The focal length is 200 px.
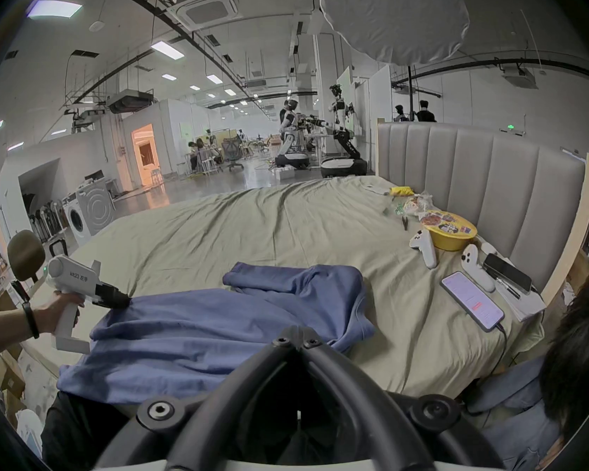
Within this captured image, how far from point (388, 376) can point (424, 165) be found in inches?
32.40

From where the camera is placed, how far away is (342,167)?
2.712 m

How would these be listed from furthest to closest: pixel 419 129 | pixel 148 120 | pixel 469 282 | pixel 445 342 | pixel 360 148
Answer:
pixel 148 120 > pixel 360 148 > pixel 419 129 > pixel 469 282 > pixel 445 342

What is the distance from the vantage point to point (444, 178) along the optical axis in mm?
606

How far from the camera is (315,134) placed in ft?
12.377

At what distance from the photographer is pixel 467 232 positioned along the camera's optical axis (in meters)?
0.415

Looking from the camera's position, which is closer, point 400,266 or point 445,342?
point 445,342

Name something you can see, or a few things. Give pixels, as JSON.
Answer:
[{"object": "phone", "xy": [472, 301]}]

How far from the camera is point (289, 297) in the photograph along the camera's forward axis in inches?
14.15

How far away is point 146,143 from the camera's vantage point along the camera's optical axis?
5.573 metres

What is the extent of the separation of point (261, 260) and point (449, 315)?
444mm

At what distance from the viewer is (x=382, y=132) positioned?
1.006m

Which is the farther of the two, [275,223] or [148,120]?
[148,120]

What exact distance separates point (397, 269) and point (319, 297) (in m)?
0.206

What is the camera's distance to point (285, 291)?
379mm

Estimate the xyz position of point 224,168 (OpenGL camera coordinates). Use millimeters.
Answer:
(-2106, 2029, -5595)

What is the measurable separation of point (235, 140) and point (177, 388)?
17.832 feet

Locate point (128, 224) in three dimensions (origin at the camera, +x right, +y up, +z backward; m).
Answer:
(-0.999, 0.075, -0.934)
